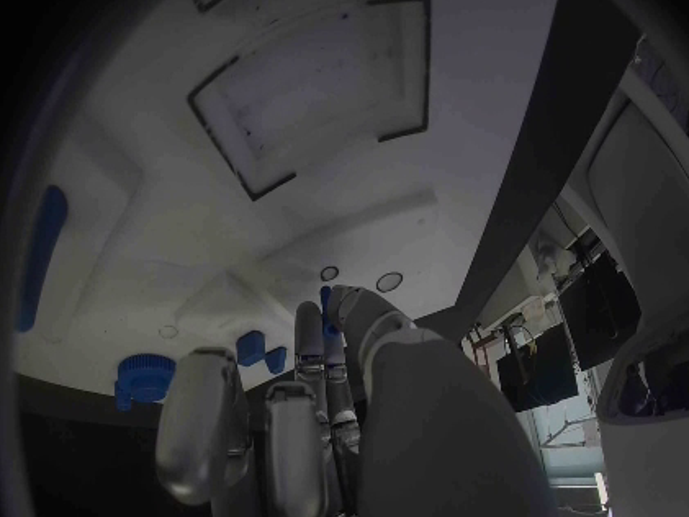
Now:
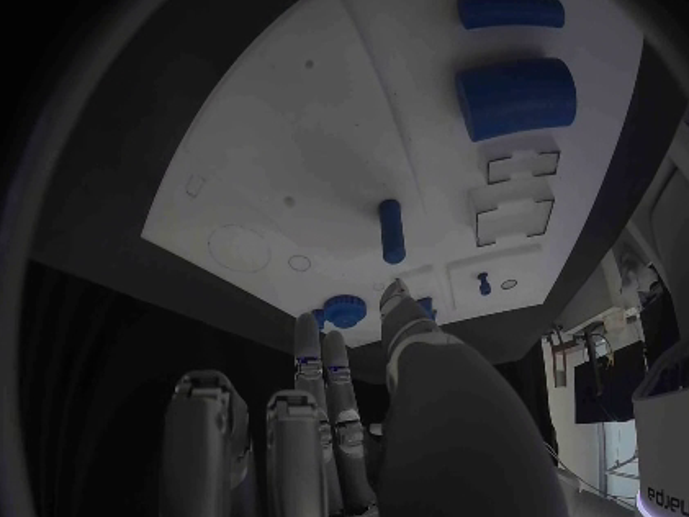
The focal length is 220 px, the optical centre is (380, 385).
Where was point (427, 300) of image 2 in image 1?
[256, 335]
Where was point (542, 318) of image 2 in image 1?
[459, 320]
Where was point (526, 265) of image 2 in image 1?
[415, 242]
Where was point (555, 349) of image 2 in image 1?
[475, 346]
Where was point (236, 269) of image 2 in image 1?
out of view
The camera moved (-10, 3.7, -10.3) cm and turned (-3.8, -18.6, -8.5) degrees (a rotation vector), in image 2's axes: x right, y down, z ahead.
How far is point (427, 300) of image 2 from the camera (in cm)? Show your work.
Match in image 1: (256, 335)
Lens distortion: too large to triangulate
Depth by eye: about 27.8 cm
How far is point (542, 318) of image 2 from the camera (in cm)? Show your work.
Match in image 1: (459, 320)
Lens distortion: too large to triangulate
Depth by eye: about 37.3 cm
